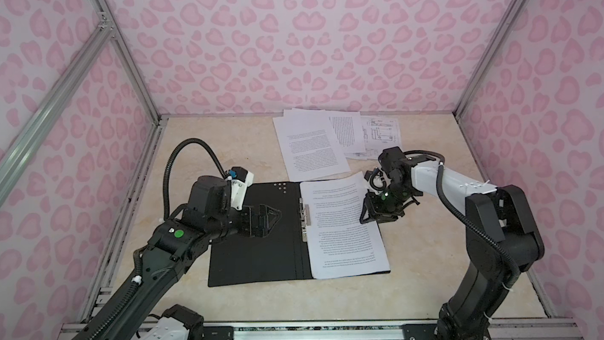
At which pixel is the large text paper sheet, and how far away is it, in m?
(311, 149), 1.121 m
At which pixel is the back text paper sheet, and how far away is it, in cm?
(347, 125), 118.9 cm
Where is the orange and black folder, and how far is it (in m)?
(281, 255), 0.884 m
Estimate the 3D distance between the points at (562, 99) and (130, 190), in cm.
129.3
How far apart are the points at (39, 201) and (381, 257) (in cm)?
84.7
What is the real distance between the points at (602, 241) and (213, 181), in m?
0.86
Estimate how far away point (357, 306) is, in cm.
80.6
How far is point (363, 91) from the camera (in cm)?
118.8
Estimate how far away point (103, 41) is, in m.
0.88
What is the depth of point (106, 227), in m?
0.96
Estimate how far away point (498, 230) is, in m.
0.49
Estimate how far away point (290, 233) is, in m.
0.91
